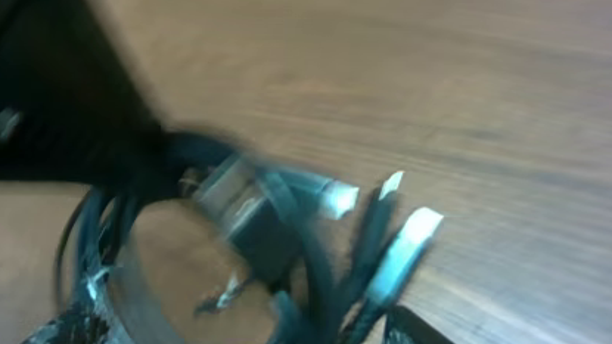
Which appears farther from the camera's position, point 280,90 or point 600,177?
point 280,90

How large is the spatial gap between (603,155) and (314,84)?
0.744ft

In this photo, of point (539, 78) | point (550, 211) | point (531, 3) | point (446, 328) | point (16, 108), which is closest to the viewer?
point (16, 108)

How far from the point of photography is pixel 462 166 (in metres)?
0.370

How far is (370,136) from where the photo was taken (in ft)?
1.317

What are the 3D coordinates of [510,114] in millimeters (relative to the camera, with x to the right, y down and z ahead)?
(155, -44, 383)

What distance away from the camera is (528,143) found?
36.8cm

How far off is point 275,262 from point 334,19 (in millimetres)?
389

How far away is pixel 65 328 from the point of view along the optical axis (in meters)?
0.074

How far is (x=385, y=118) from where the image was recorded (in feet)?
1.333

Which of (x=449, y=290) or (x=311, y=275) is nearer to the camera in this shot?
(x=311, y=275)

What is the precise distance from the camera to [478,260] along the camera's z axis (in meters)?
0.334

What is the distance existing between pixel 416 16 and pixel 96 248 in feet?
1.235

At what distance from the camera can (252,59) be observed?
1.567ft

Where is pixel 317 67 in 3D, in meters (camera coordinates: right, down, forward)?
(0.010, -0.099, 0.453)

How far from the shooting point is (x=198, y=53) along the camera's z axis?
1.650 ft

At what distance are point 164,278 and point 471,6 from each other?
360mm

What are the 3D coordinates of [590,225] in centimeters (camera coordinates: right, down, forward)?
(18.2, 3.4, 33.1)

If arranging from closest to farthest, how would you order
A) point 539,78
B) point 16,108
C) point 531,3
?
1. point 16,108
2. point 539,78
3. point 531,3

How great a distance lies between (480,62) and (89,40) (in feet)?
1.158

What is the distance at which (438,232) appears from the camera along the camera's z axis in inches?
13.76

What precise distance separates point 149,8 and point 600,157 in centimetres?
48.9

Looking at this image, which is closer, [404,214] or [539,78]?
[404,214]
